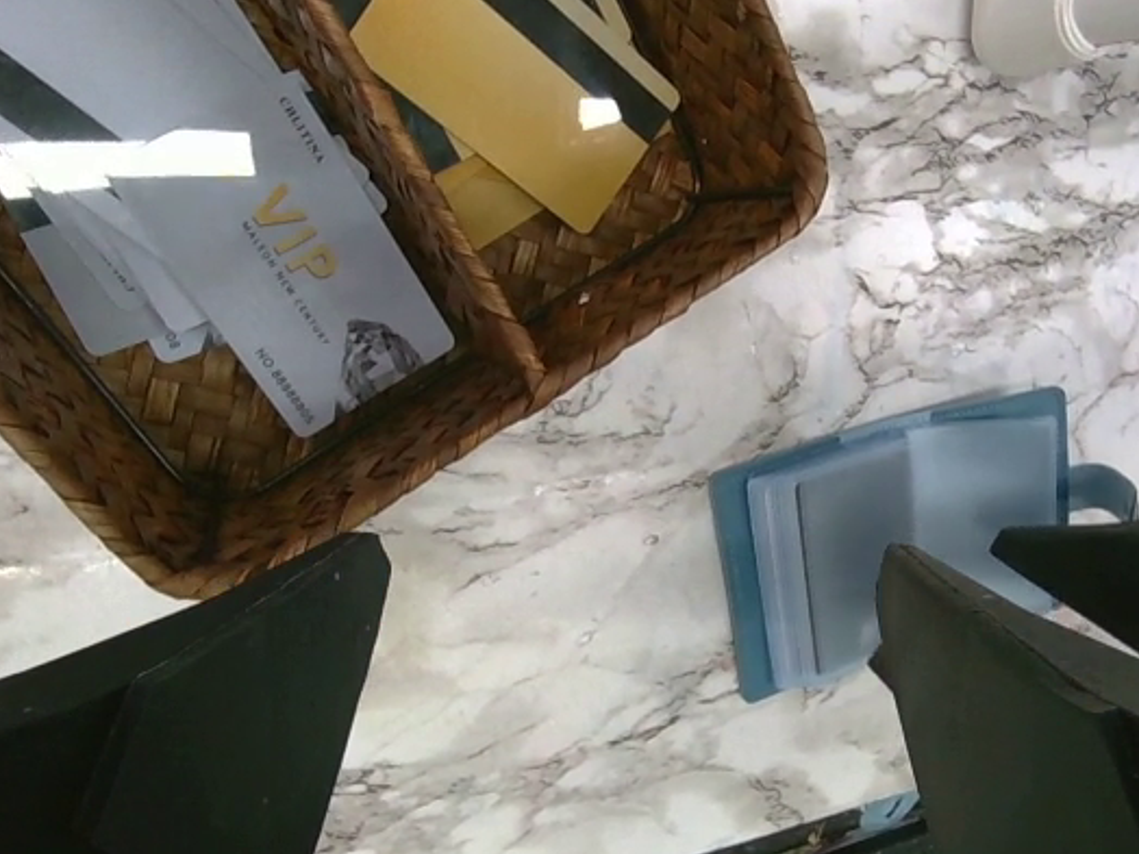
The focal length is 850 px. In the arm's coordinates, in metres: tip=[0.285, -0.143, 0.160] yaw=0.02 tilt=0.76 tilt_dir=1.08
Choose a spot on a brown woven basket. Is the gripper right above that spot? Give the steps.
Brown woven basket: pixel (170, 457)
Spot straight below the gripper: (452, 425)
Error right in the image ≈ -0.081 m
Error up in the image ≈ -0.001 m
Image right, in the arm's axes = (cos(yaw), sin(yaw)) = (cos(0.02), sin(0.02)) = (1.000, 0.020)
Image up, in the arm's axes = (-sin(yaw), cos(yaw)) = (-0.020, 1.000)
Move = error right × image right + error up × image up = -0.081 × (1.000, 0.020) + (-0.001) × (-0.020, 1.000) = (-0.081, -0.003) m
New position = tip + move = (0.285, -0.143) + (-0.081, -0.003) = (0.204, -0.146) m
Distance to move = √((-0.081)² + (-0.003)²) = 0.081 m
Lined up (within 0.02 m)? 0.081 ≥ 0.02, so no
